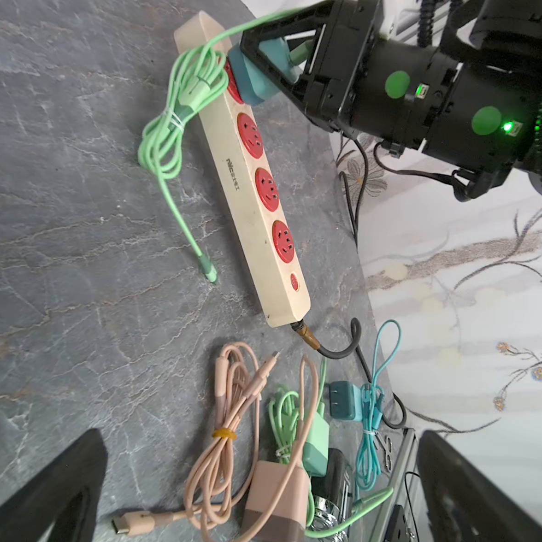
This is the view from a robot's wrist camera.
- How far forward must the end effector still travel before its fingertips draw level with the beige power strip, in cm?
- 21 cm
- The beige power strip, left of the hand or right of it?
- left
- Compute the up-down displacement of the beige power strip from the gripper's pointing axis in the gripper's frame. I need it in cm.
- 8 cm up
